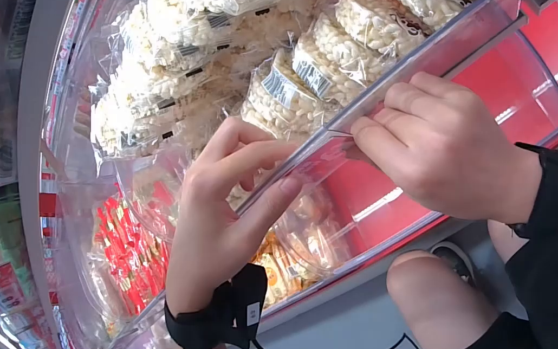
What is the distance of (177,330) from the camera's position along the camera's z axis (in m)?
0.217

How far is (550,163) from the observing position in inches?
6.07

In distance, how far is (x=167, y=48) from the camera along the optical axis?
0.222m

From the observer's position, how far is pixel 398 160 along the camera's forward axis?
0.166m

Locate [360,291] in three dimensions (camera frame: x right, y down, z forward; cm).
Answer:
(21.2, 32.6, 86.0)

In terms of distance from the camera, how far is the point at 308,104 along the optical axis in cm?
22.2

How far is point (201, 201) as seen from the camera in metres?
0.201

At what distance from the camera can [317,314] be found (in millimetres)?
927

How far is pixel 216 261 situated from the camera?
20.6 centimetres

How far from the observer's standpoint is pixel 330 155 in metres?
0.227
